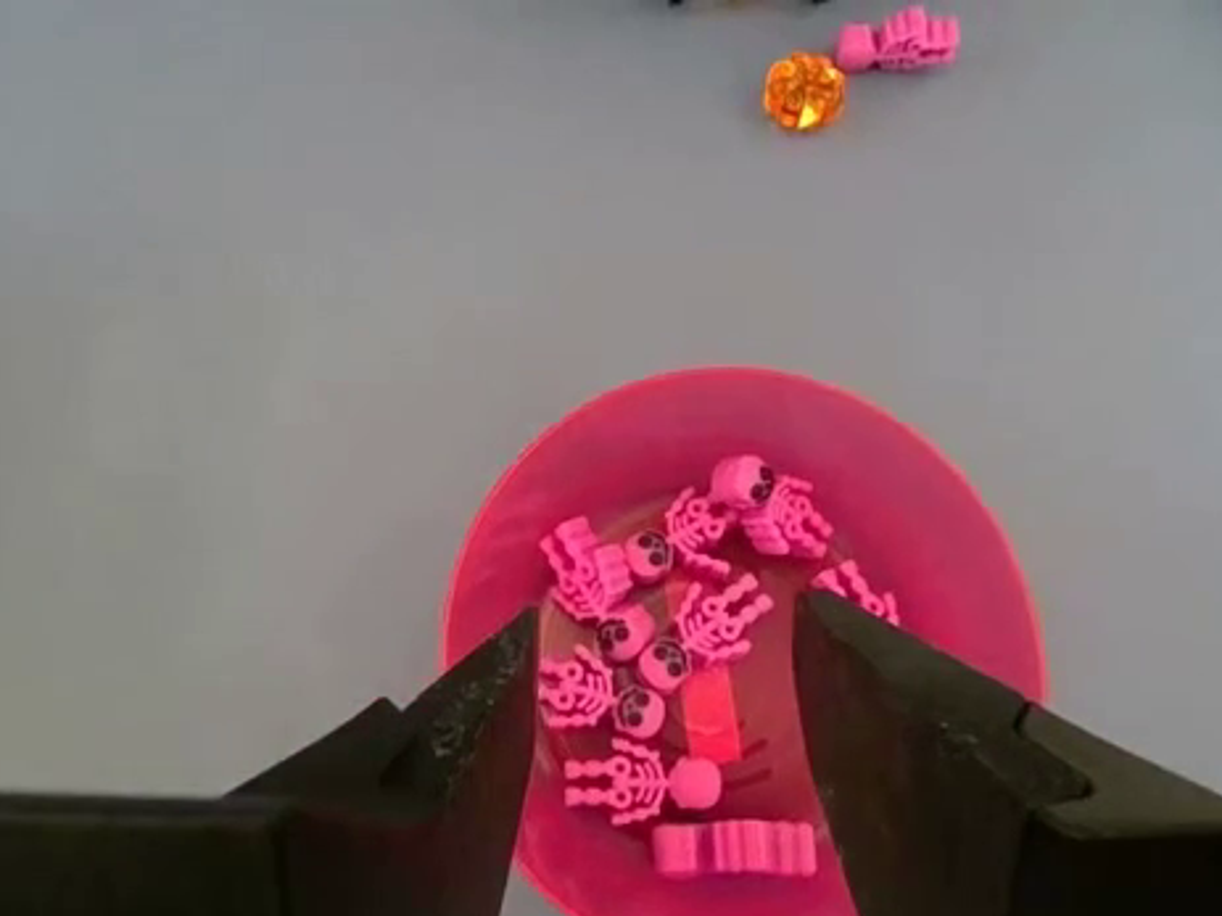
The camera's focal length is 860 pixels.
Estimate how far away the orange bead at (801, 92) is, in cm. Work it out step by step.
Real size ≈ 2.3 cm
Edges: (764, 92), (843, 92)
Apparent size = 843 − 764 = 79 px
Depth = focal length × real size / apparent size = 860 × 2.3 / 79 = 25.0 cm
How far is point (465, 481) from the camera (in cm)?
22.4
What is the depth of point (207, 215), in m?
0.245
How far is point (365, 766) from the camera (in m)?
0.062
